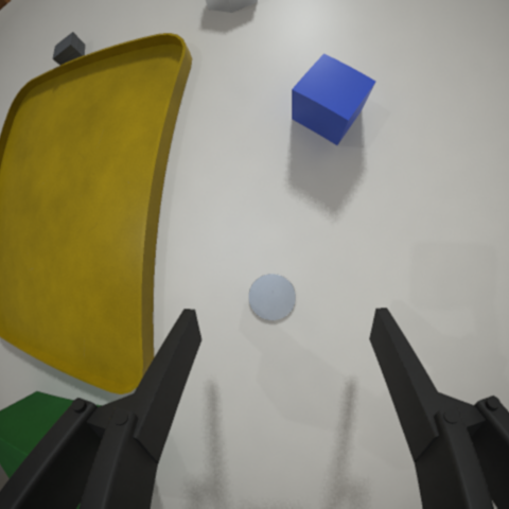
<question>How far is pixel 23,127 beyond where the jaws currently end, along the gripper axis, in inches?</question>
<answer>3.4 in along the approach axis.</answer>
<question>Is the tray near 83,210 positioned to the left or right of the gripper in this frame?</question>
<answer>Left.</answer>
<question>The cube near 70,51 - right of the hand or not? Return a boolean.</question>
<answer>False</answer>
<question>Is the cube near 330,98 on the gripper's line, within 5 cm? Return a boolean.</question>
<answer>False</answer>
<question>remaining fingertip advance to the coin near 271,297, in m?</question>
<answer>I'd say 0.030 m.</answer>
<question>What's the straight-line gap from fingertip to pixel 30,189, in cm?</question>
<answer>21.9 cm away.</answer>
